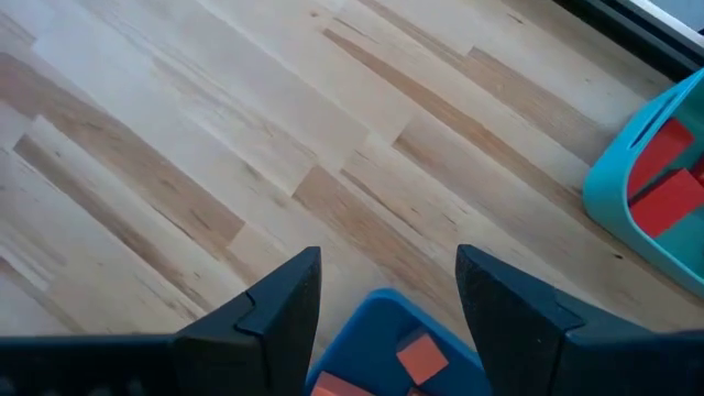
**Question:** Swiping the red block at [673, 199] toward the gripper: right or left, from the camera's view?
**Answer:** left

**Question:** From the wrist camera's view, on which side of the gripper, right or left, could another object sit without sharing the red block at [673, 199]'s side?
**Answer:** left

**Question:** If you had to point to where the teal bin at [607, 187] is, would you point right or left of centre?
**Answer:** right

